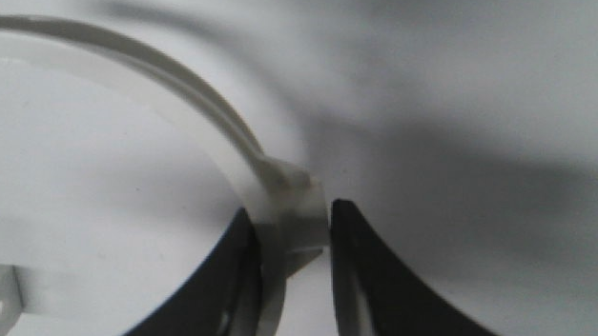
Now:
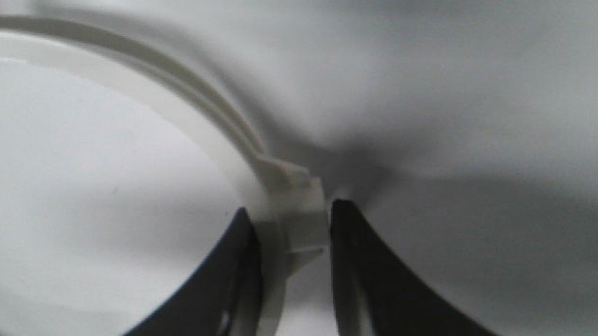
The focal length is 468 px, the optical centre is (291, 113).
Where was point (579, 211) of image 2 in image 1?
[412, 152]
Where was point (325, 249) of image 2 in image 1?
on the gripper
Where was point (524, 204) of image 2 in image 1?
[368, 142]
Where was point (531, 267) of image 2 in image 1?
[374, 197]
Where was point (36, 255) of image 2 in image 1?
out of view
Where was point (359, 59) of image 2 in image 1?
[239, 8]
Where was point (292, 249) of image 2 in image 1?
on the gripper
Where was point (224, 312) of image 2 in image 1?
on the gripper
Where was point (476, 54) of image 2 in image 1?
[333, 13]
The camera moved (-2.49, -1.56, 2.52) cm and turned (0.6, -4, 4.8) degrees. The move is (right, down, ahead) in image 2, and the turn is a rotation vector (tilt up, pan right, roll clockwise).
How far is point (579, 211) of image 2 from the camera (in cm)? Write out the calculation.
Match in image 1: (412, 152)
Lens distortion: small
Corrected for the turn = (412, 152) rotated by (-0.6, 4, -4.8) degrees = (451, 146)
Shift in x = 451 − 579 = -128 px
Pixels from centre = 451 − 291 = 160 px
Depth = (focal length × move right − pixels from centre × move ahead) / shift = (468 × (-2.49) − 160 × 2.52) / (-128) = (-1165.32 − 403.2) / (-128) = -1568.52 / (-128) = 12.3 cm
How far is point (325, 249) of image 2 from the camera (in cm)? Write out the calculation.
Match in image 1: it moves with the camera, so can't triangulate
Depth by eye ≈ 9.0 cm
